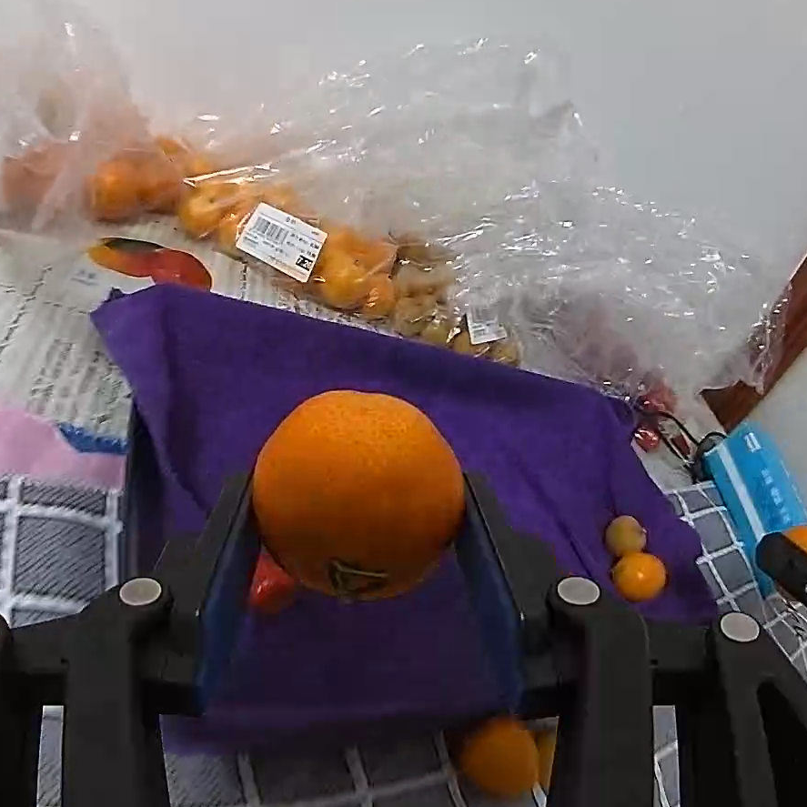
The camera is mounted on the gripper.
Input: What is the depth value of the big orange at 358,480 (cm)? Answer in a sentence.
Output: The big orange at 358,480 lies at roughly 9.8 cm from the camera.
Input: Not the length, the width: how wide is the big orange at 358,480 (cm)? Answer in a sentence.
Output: The big orange at 358,480 is roughly 4.0 cm across.
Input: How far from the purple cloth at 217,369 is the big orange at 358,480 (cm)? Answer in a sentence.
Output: From the big orange at 358,480 to the purple cloth at 217,369 it is 19.1 cm.
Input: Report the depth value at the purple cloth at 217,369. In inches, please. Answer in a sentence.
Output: The camera sees the purple cloth at 217,369 at a depth of 10.8 in.
